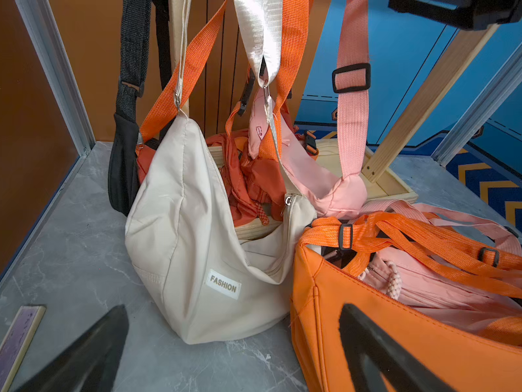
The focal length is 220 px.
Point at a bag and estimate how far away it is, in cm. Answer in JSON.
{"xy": [217, 281], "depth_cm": 34.1}
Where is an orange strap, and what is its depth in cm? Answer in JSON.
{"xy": [162, 113], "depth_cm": 29.9}
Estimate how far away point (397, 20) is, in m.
0.533
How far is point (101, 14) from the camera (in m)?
0.465
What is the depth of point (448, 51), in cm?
42.2
